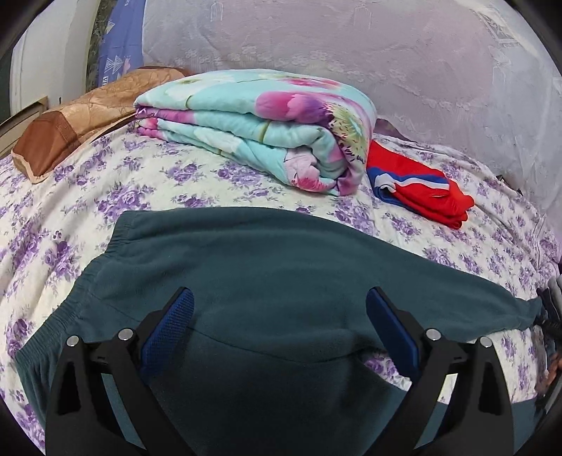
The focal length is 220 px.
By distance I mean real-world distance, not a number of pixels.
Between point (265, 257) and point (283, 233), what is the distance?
0.03 m

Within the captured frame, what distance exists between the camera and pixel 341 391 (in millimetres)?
107

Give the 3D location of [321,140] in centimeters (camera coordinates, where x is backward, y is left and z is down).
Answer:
(-24.1, -5.1, -10.9)

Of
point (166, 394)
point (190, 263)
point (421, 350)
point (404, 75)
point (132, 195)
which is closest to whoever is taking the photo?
point (421, 350)

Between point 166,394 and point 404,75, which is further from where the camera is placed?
point 404,75

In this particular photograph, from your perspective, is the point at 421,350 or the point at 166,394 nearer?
the point at 421,350

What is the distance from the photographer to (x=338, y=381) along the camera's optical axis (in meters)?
0.11

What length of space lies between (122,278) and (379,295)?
175mm

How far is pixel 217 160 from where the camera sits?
291 mm

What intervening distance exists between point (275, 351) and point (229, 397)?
4.2 centimetres

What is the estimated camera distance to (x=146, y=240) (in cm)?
16.0

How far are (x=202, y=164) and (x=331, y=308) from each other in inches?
9.62

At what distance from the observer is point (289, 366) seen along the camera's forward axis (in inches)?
4.52

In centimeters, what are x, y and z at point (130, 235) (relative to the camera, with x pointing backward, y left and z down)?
(-15.9, 13.3, 0.4)

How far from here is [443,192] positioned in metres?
0.35

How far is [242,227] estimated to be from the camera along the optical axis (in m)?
0.18

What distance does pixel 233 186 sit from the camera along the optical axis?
0.26 meters
